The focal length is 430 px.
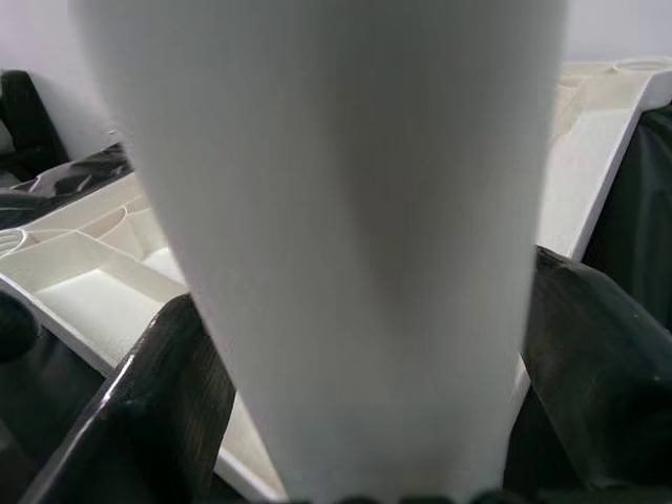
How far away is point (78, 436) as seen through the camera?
0.056 m

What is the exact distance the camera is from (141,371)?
0.200 ft

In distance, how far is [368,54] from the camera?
54 mm

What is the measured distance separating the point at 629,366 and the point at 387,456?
3.7 cm

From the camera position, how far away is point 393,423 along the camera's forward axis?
0.201 feet

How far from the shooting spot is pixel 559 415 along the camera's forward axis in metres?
0.070

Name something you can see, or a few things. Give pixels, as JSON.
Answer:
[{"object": "leg", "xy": [336, 210]}]

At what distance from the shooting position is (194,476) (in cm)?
6.2

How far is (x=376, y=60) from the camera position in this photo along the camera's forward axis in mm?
55

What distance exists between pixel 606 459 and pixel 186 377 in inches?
2.48

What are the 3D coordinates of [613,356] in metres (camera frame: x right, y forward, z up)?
(0.040, 0.060, -0.016)

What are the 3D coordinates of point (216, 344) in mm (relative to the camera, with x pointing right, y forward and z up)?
(-19, 69, -16)

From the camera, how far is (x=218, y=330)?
0.068 meters

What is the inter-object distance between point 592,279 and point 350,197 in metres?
0.044
